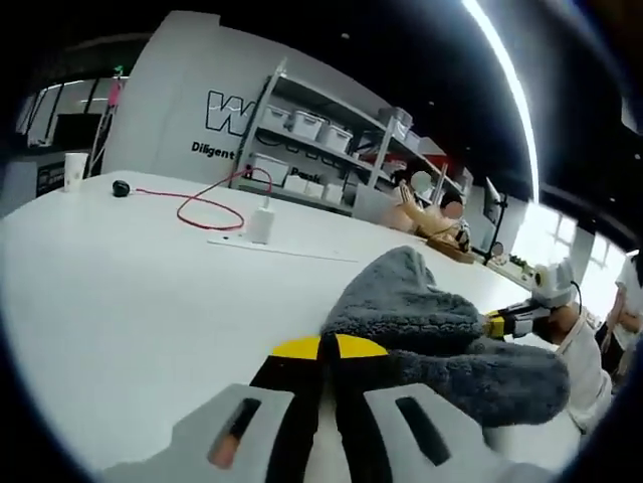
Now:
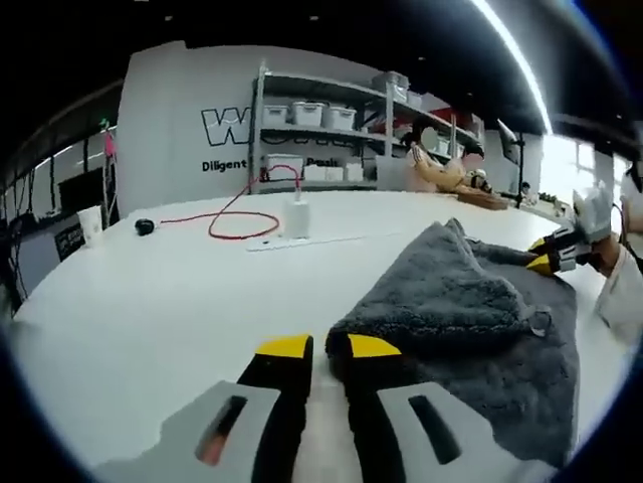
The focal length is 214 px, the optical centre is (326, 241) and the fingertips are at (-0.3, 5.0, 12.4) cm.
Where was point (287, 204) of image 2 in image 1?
[256, 207]
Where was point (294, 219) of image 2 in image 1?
[258, 224]
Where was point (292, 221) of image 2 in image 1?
[256, 225]
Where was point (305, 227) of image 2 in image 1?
[267, 234]
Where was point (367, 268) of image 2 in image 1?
[317, 285]
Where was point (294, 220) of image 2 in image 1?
[258, 225]
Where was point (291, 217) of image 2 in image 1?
[256, 221]
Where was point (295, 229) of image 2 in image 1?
[257, 233]
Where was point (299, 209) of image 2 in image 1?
[265, 216]
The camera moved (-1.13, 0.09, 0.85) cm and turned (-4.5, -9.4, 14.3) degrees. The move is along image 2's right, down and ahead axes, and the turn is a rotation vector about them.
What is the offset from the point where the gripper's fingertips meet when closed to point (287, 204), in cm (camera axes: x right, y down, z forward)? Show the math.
In image 1: (256, 207)
Lens distortion: small
Without the rotation = (256, 207) rotated by (4.5, 9.4, -14.3) degrees = (284, 205)
Shift in x = 284 − 287 = -3 px, too small to triangulate
Depth ≈ 34.0 cm
Right of the camera ≈ -6.3 cm
Down from the camera ≈ -6.0 cm
Offset = (right, down, depth) − fingertips = (-6.3, -6.0, 34.0) − (-0.3, 5.0, 12.4) = (-6.0, -11.0, 21.6) cm
Between the fingers? no
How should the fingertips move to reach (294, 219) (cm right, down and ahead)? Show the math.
In image 1: (258, 224)
Lens distortion: small
Without the rotation = (258, 224) rotated by (4.5, 9.4, -14.3) degrees = (290, 221)
Shift in x = 290 − 294 = -4 px, too small to triangulate
Depth ≈ 33.5 cm
Right of the camera = (x − centre x) × depth ÷ focal length = (294 − 326) × 33.5 ÷ 214 = -5.0 cm
Down from the camera = (y − centre y) × depth ÷ focal length = (219 − 241) × 33.5 ÷ 214 = -3.4 cm
Offset = (right, down, depth) − fingertips = (-5.0, -3.4, 33.5) − (-0.3, 5.0, 12.4) = (-4.7, -8.4, 21.1) cm
Between the fingers? no
